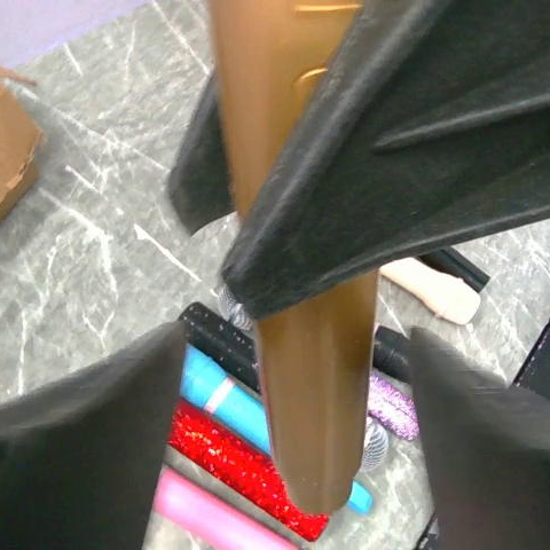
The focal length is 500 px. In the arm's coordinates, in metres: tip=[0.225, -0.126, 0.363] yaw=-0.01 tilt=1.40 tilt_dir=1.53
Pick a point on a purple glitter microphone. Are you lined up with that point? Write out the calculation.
Purple glitter microphone: pixel (391, 406)
Spot straight below the gripper: (297, 336)
Gap right in the image ≈ 0.135 m
Gap up in the image ≈ 0.067 m, after correcting for the viewing angle (in raw pixels, the point is below the landing spot)
Image right, in the arm's axes = (cos(yaw), sin(yaw)) = (cos(-0.01), sin(-0.01)) = (1.000, -0.010)
Image up, in the arm's axes = (-sin(yaw), cos(yaw)) = (0.010, 1.000)
Move = gap right × image right + gap up × image up = 0.135 × (1.000, -0.010) + 0.067 × (0.010, 1.000) = (0.136, 0.066) m
Target = tip + move = (0.225, -0.126) + (0.136, 0.066) = (0.361, -0.060) m
Distance to move = √(0.136² + 0.066²) = 0.151 m
Lined up (within 0.02 m)? 0.151 ≥ 0.02, so no
